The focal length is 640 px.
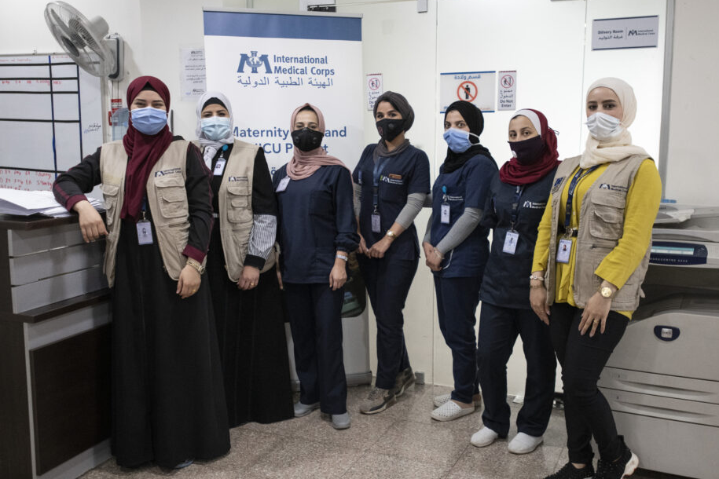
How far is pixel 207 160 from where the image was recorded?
2.80 meters

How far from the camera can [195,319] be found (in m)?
2.56

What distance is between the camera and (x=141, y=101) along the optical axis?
246 centimetres

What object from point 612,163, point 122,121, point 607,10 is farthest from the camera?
point 122,121

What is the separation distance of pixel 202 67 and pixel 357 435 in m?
2.30

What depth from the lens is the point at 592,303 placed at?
2.15m

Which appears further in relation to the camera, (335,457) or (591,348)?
(335,457)

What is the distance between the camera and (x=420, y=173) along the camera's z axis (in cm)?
301

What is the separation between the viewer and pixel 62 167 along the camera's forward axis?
417 cm

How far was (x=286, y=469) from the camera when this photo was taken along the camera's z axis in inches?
103

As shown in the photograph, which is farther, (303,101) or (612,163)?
(303,101)

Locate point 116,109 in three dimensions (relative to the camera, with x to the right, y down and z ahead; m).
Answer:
(-1.51, -0.81, 3.99)

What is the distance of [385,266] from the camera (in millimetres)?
3062

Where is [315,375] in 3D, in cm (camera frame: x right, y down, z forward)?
(-22, 67, 315)

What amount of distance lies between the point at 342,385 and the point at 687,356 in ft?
4.82

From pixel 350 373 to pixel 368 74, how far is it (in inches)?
66.8

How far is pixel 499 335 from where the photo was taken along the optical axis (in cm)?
265

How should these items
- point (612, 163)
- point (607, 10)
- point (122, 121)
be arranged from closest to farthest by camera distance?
point (612, 163) → point (607, 10) → point (122, 121)

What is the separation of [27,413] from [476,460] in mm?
1747

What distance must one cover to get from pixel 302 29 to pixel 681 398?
2448 mm

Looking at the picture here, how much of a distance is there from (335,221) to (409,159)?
0.46 m

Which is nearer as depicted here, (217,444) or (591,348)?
(591,348)

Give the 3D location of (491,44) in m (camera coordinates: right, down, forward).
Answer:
(0.70, -1.03, 3.37)
